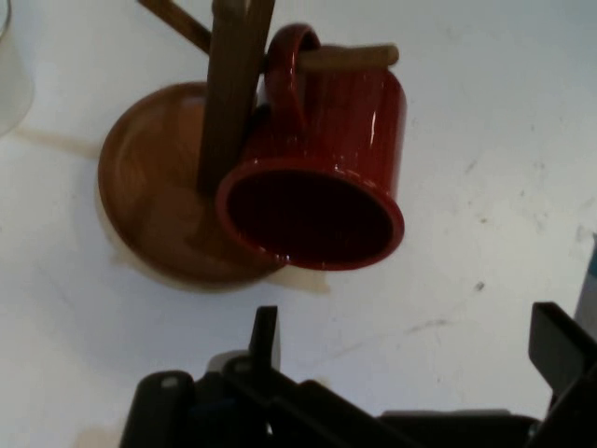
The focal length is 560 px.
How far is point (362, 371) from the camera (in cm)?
35.5
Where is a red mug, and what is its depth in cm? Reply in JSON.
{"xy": [305, 200], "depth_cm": 34.8}
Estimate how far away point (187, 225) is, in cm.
36.9
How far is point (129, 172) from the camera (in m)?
0.376
